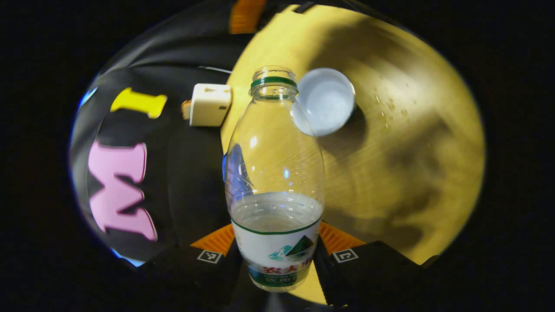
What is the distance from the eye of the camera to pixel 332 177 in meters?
0.18

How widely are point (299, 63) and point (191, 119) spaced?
1.675 ft

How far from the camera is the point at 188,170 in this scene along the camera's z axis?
1.434 feet

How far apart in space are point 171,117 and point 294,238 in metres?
0.67

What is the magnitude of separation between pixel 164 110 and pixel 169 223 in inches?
20.36

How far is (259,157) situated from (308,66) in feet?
0.72

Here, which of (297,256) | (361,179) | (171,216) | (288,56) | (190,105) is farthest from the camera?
(190,105)

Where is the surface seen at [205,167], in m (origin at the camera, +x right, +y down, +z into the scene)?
(-0.285, 0.041, 0.493)

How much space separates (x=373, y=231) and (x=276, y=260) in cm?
14.8

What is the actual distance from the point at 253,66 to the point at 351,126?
0.36 metres

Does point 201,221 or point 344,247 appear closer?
point 344,247

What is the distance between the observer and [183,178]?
0.41 meters

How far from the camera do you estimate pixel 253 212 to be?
0.230 ft

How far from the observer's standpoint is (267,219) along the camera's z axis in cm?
6.8

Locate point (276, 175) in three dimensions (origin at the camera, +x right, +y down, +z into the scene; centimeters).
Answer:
(-0.1, 1.0, 7.0)

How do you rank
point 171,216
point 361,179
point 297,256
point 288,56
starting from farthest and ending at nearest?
point 171,216 > point 288,56 > point 361,179 > point 297,256

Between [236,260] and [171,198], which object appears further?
[171,198]

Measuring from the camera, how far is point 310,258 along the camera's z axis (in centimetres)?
7.1

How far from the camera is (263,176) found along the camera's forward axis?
7.1 cm

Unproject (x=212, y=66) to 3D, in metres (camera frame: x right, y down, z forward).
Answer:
(-0.322, -0.519, 0.483)

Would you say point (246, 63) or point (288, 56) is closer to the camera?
point (288, 56)

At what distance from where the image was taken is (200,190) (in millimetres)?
428

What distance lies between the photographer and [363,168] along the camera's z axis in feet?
0.47
